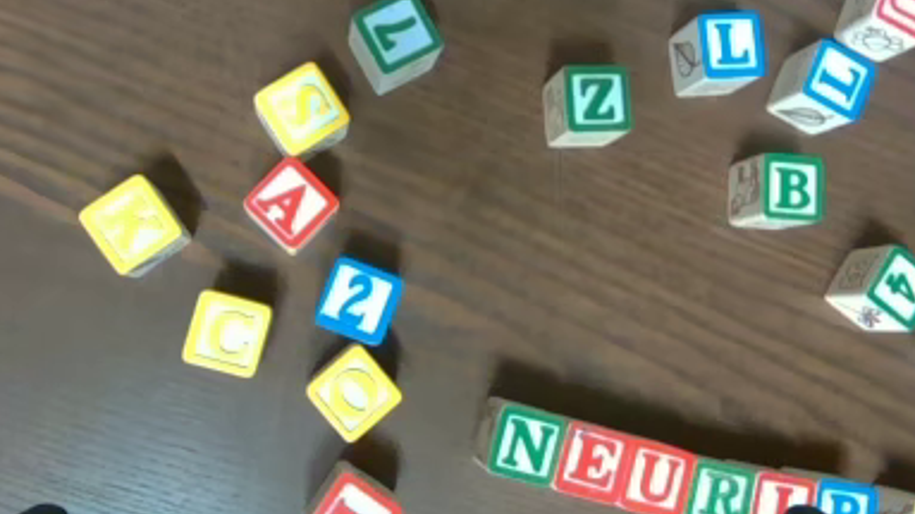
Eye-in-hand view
Operator: If the gripper drifted off the yellow block at 302,111 and ended up over the blue-lettered cube at 715,46, which way did it drift, right or left?
Robot: right
Operator: If fog creeps into the image from the bottom edge, which of the yellow block at 302,111 or the yellow cube at 354,395 is swallowed first?
Robot: the yellow cube
Operator: When swapping the blue-lettered cube at 715,46 and the yellow cube at 354,395, which object travels toward the left of the frame: the blue-lettered cube at 715,46 or the yellow cube at 354,395?
Robot: the blue-lettered cube
